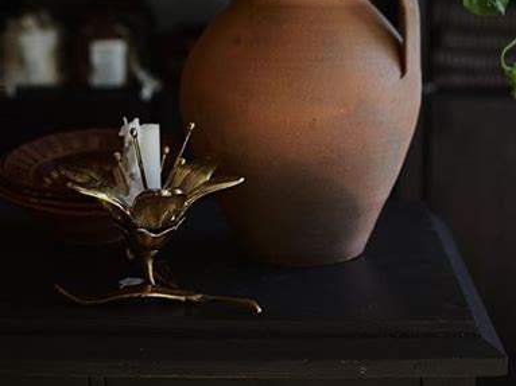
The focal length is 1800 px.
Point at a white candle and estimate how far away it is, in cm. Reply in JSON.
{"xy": [151, 153], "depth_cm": 167.2}
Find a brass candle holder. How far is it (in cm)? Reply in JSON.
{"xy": [150, 221], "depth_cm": 162.6}
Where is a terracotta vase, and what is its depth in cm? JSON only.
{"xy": [306, 109], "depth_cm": 168.5}
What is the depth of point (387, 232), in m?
1.860
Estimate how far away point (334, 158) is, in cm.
169.7
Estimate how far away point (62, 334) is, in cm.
160.9
